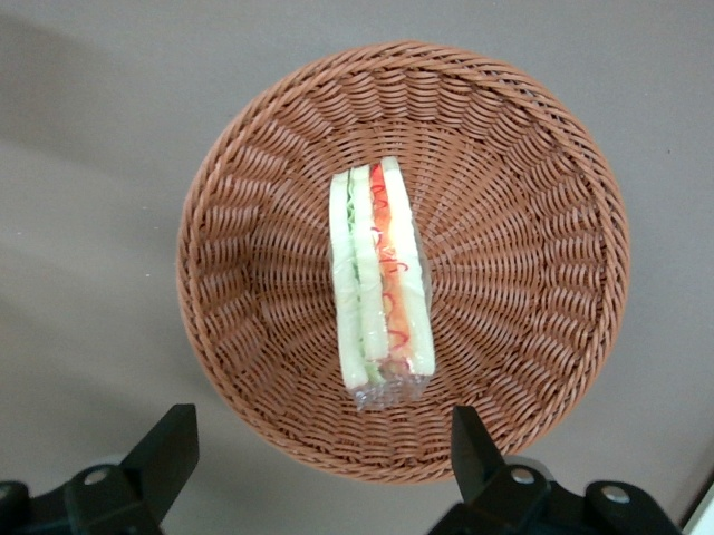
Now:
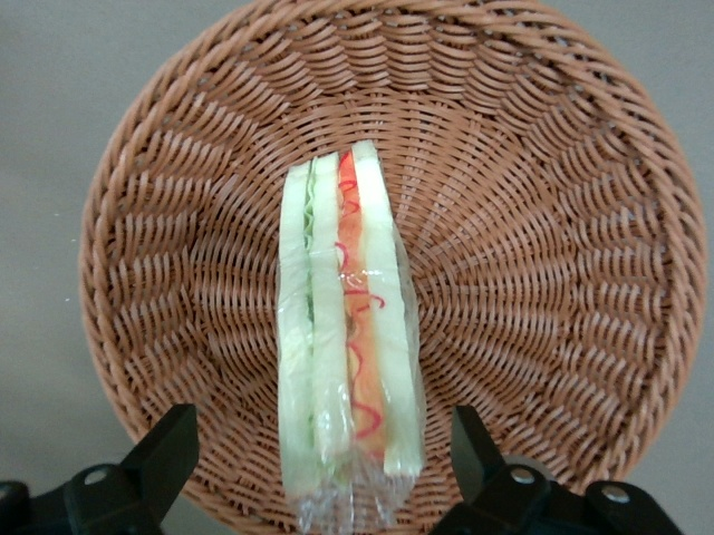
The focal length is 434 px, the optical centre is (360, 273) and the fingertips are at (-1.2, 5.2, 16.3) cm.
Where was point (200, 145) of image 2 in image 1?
[267, 157]
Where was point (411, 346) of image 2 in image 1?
[426, 295]
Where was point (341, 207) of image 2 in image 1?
[374, 203]
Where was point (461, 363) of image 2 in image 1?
[456, 326]
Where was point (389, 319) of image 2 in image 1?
[412, 277]
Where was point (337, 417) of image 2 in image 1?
[380, 333]
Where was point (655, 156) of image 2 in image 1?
[593, 172]
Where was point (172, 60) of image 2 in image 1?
[259, 97]
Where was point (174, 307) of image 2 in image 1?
[238, 280]
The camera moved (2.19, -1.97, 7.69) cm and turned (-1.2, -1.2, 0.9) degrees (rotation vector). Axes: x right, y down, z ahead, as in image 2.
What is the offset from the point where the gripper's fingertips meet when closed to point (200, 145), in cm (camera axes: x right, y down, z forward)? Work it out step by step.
Match in image 1: (267, 157)
Lens distortion: small
Corrected for the turn = (267, 157) rotated by (1.2, 1.2, -0.9) degrees = (274, 149)
Shift in x = 274 - 200 = 74 px
Pixels from centre = 274 - 360 = -86 px
Depth = (focal length × move right - pixels from centre × move ahead) / shift = (434 × 2.19 - (-86) × 7.69) / 74 = (950.46 - (-661.34)) / 74 = 1611.8 / 74 = 21.8 cm
Right of the camera = (x - centre x) × depth / focal length = (200 - 360) × 21.8 / 434 = -8.0 cm
Down from the camera = (y - centre y) × depth / focal length = (145 - 273) × 21.8 / 434 = -6.4 cm
Offset = (right, down, depth) - fingertips = (-8.0, -6.4, 21.8) - (-1.2, 5.2, 16.3) = (-6.8, -11.6, 5.5) cm
Between the fingers? no
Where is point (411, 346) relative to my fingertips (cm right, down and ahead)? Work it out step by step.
Match in image 1: (426, 295)
Lens distortion: small
Corrected for the turn = (426, 295) rotated by (1.2, 1.2, -0.9) degrees = (436, 285)
Shift in y = 285 - 346 = -61 px
Pixels from centre = 285 - 273 = 12 px
Depth = (focal length × move down - pixels from centre × move ahead) / shift = (434 × (-1.97) - 12 × 7.69) / (-61) = (-854.98 - 92.28) / (-61) = -947.26 / (-61) = 15.5 cm
Right of the camera = (x - centre x) × depth / focal length = (411 - 360) × 15.5 / 434 = 1.8 cm
Down from the camera = (y - centre y) × depth / focal length = (346 - 273) × 15.5 / 434 = 2.6 cm
Offset = (right, down, depth) - fingertips = (1.8, 2.6, 15.5) - (-1.2, 5.2, 16.3) = (3.0, -2.6, -0.8) cm
Between the fingers? no
